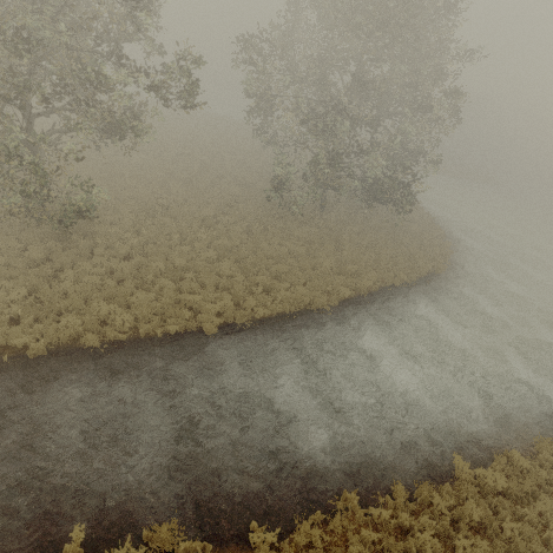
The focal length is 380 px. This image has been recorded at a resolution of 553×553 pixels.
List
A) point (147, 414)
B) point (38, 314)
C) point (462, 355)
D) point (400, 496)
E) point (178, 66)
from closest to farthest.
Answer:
point (400, 496)
point (147, 414)
point (38, 314)
point (178, 66)
point (462, 355)

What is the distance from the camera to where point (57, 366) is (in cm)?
1180

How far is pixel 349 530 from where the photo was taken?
8964 mm

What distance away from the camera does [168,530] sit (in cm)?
851

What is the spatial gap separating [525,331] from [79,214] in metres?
22.5

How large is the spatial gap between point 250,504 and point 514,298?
69.6 ft

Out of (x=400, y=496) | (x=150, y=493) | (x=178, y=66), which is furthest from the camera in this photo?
(x=178, y=66)

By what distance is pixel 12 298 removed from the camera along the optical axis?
43.7ft

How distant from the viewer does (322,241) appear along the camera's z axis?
23.4m

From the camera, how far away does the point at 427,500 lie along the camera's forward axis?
9.71 m

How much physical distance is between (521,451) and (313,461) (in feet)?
24.3

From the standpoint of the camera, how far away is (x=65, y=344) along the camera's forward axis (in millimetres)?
12530

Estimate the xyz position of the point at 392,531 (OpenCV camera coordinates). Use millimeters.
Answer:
(2882, 6289, 9196)

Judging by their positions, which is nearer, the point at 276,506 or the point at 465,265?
the point at 276,506

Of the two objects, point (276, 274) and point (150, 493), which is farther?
point (276, 274)

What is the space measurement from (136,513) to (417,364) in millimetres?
11226

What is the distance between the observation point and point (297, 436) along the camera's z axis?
11.2 meters

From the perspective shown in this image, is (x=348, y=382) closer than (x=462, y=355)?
Yes

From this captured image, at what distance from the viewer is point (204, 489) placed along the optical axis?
9.39 meters

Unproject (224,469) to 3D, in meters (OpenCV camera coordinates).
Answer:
(-1.30, 4.97, 9.93)
